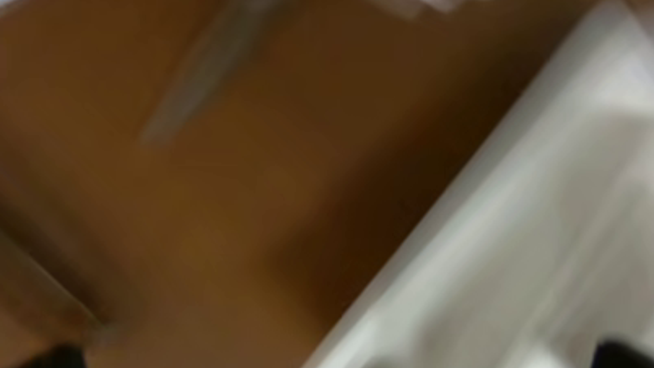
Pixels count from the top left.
Measured from the camera, the spot at pixel x=75, y=186 is 25.6 cm away.
Between the spot at pixel x=137, y=207 and the spot at pixel x=653, y=336, the more distant from the lens is the spot at pixel x=653, y=336.
The distance from the camera to the spot at pixel x=459, y=98 minus the distance to the spot at pixel x=134, y=220 comes out to 7.9 cm.
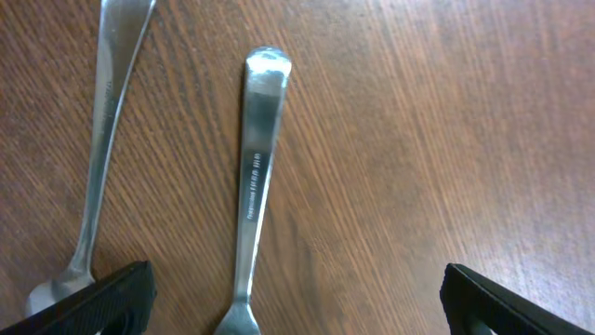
Measured from the camera, the spot at pixel x=345, y=77 is 13.8 cm away.
Between the spot at pixel x=227, y=47 and the spot at pixel x=527, y=197, the more distant from the lens is the spot at pixel x=527, y=197.
The distance from the camera to the spot at pixel x=550, y=98 minus the distance to the spot at pixel x=70, y=89 comes out to 2.3 cm.
